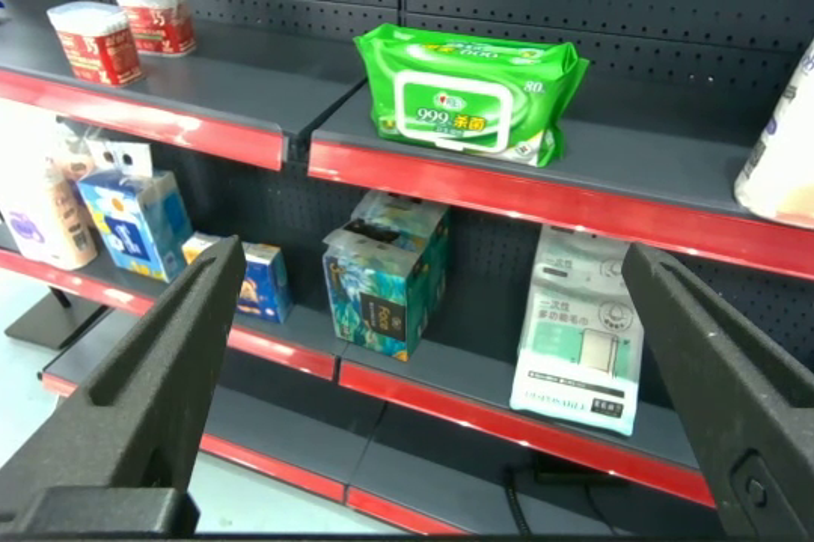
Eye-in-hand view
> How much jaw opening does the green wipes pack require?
around 10.9 centimetres
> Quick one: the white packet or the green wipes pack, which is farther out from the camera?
the white packet
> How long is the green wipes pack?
around 18.9 centimetres
